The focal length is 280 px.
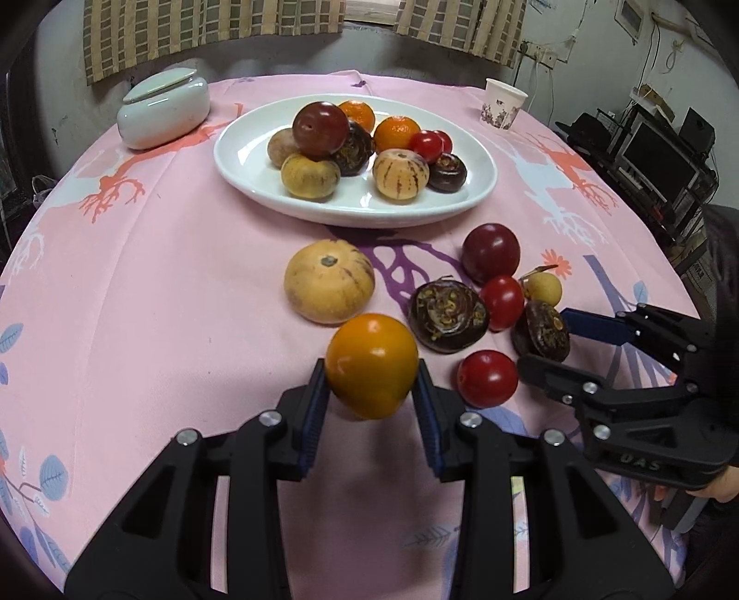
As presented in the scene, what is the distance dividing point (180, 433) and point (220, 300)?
9.7 cm

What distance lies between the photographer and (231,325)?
0.462 ft

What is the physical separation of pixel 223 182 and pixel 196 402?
0.180m

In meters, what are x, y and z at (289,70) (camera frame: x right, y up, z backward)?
(-0.273, 0.764, -0.725)

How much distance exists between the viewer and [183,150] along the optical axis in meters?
0.235

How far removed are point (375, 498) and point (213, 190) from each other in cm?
24.1

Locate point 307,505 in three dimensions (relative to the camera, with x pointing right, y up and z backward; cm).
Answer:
(-2.7, -9.3, -9.7)

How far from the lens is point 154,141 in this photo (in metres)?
0.237

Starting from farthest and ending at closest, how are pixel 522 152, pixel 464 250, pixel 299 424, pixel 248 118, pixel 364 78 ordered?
pixel 364 78
pixel 522 152
pixel 248 118
pixel 464 250
pixel 299 424

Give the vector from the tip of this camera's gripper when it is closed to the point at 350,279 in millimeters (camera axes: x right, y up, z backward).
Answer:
(-9, 41, -3)

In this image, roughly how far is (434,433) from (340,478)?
0.061 meters

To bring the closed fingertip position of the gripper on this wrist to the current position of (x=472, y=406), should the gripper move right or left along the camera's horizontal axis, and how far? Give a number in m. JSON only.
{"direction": "right", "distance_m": 0.054}

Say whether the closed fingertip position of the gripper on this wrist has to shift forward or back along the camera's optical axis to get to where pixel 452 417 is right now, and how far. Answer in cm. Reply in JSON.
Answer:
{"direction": "back", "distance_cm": 4.9}

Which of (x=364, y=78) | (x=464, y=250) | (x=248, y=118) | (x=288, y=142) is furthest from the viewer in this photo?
(x=364, y=78)

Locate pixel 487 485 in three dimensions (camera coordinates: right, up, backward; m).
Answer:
(0.027, -0.045, -0.050)

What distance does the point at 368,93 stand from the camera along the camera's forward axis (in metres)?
0.363

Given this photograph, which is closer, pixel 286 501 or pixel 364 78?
pixel 286 501

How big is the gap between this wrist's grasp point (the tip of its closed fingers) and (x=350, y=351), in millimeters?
36

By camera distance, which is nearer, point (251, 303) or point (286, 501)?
point (286, 501)

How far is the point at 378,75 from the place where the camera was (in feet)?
2.645

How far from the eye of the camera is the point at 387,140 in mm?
215

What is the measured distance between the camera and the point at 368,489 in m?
0.105

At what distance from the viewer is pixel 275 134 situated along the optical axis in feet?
0.667

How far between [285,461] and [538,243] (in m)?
0.254

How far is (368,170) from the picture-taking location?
233 millimetres

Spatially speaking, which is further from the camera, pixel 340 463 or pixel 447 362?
pixel 447 362

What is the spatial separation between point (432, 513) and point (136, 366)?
17.1cm
